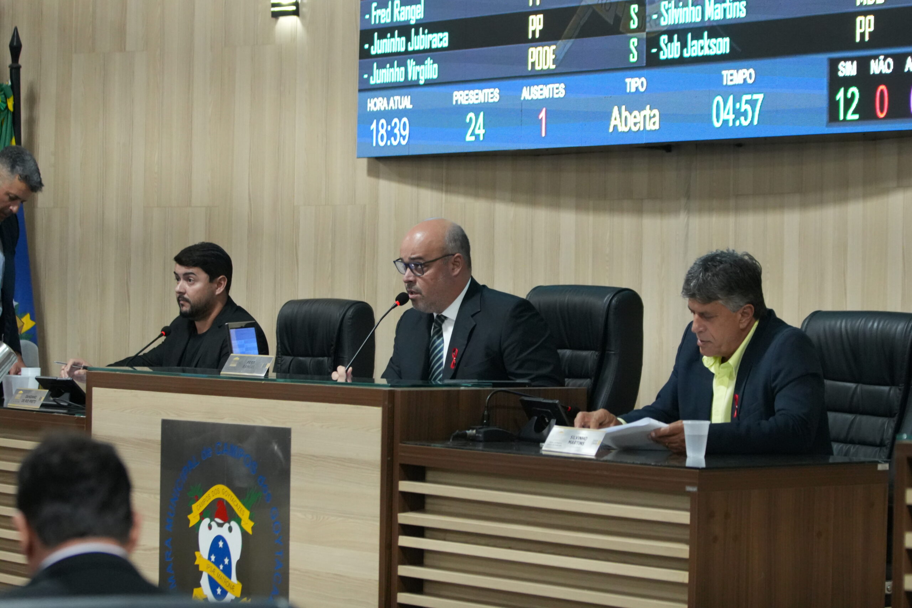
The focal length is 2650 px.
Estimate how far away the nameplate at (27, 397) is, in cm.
851.8
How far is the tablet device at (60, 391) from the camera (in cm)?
873.3
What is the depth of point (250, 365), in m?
7.581
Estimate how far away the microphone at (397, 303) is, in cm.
735.9
